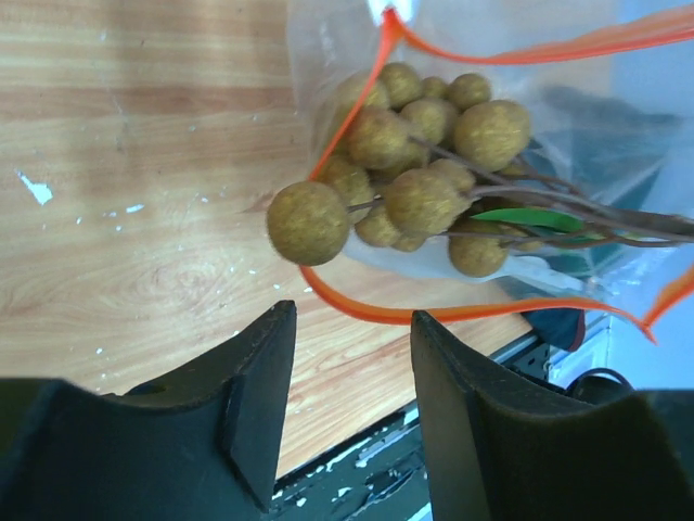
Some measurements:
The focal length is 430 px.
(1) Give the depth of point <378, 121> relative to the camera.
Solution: 14.1 cm
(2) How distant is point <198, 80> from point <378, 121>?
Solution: 14.4 cm
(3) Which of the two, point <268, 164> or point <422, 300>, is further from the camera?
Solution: point <422, 300>
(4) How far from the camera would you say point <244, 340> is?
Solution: 10.7 cm
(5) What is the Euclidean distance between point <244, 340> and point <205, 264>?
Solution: 16.0 cm
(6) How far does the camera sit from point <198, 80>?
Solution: 23.4 cm
